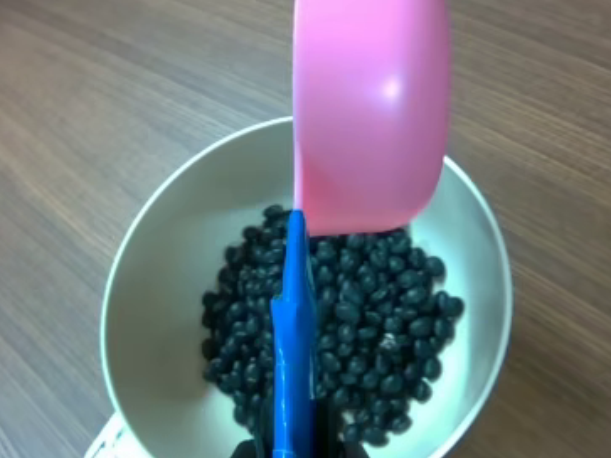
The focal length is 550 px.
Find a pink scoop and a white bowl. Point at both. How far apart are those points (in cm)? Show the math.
Pink scoop: at (371, 10), depth ~ 11.7 cm
White bowl: at (206, 202), depth ~ 27.0 cm
Offset in the image plane ~ 6.7 cm
Depth offset = 27.0 - 11.7 = 15.3 cm
Distance = sqrt(offset in the image plane**2 + depth offset**2) = sqrt(6.7**2 + 15.3**2) = 16.7 cm
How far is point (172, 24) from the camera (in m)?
0.45
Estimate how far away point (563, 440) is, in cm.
26.2
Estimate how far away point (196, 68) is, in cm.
42.5
